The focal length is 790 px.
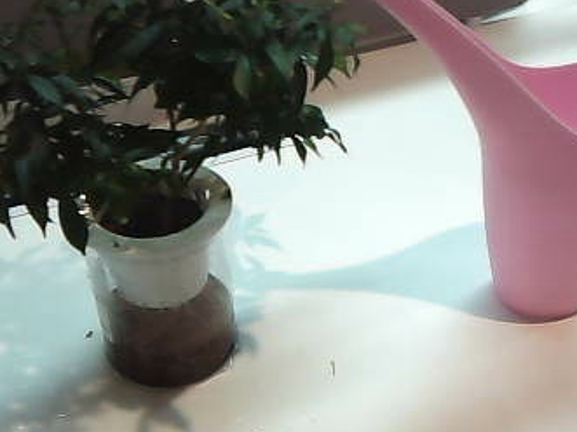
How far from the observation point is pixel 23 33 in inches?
17.94

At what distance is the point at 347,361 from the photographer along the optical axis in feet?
2.032

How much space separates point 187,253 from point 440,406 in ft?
0.729

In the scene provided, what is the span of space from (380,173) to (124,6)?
457mm

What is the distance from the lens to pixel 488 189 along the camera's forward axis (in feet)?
1.940

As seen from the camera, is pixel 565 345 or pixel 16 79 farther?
pixel 565 345

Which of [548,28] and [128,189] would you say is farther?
[548,28]

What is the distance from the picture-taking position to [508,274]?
24.89 inches

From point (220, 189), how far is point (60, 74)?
0.167 m

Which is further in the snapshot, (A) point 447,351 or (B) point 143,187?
(A) point 447,351

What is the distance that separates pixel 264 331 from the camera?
2.122 feet

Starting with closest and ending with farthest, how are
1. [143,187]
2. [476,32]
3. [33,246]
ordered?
[143,187]
[33,246]
[476,32]

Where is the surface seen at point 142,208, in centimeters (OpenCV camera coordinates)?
(-9.8, -0.5, 54.2)

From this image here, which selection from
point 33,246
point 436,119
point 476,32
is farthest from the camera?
point 476,32

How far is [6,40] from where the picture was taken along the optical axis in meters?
0.457

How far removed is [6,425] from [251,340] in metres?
0.189

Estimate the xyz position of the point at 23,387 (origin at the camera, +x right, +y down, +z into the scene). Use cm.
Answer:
(-19.7, 12.9, 60.3)

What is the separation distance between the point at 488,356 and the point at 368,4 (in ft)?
1.765

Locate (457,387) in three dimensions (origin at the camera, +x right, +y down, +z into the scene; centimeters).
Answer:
(13.0, 13.3, 59.6)

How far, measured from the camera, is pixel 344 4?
3.228 ft

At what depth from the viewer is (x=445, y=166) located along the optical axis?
0.841 meters

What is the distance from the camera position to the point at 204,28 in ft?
1.351

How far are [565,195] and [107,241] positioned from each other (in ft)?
1.021
